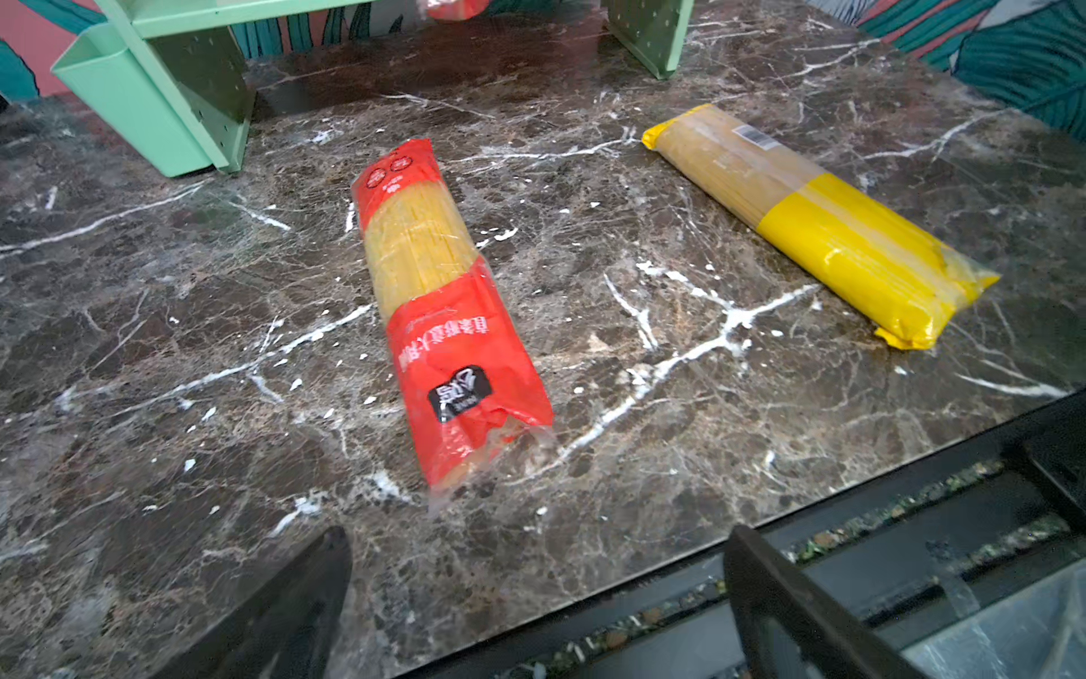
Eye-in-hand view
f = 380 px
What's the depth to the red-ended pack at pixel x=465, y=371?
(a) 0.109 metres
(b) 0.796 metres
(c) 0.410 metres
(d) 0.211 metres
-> d
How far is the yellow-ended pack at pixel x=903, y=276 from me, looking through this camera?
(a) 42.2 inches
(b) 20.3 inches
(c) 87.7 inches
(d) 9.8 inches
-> d
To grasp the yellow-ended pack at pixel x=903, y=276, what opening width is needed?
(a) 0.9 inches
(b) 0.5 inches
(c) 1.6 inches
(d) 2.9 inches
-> d
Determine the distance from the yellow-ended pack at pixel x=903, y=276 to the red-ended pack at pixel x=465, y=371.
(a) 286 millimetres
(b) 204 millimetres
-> a
